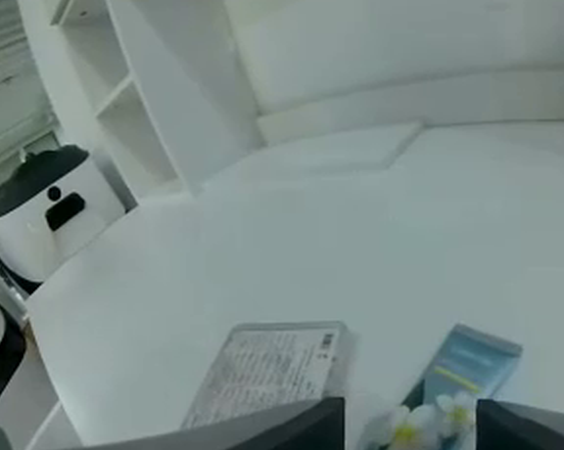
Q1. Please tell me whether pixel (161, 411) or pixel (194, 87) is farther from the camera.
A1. pixel (194, 87)

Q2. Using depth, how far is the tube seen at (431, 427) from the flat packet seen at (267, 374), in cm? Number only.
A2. 8.9

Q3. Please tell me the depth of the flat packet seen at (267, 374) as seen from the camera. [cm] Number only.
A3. 15.0

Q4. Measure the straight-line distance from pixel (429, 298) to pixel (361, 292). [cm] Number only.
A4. 4.7

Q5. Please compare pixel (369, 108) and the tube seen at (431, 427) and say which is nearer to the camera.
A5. tube seen at (431, 427)

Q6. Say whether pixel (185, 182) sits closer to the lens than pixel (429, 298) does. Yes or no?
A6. no

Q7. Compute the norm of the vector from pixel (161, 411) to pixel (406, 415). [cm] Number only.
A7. 15.6

